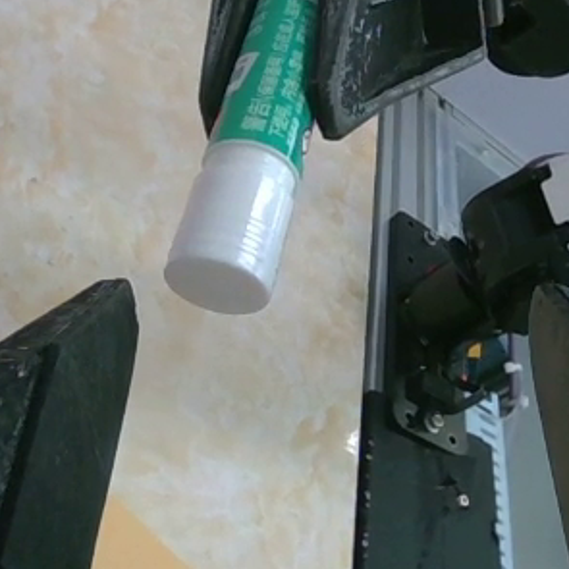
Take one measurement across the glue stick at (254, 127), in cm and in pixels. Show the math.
Actual size: about 1.8 cm
Edges: (219, 116), (307, 144)
Size in pixels = sqrt((307 - 219)^2 + (144 - 116)^2) = 92 px
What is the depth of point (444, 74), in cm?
21.2
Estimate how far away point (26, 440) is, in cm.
9.7
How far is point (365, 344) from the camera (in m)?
0.582
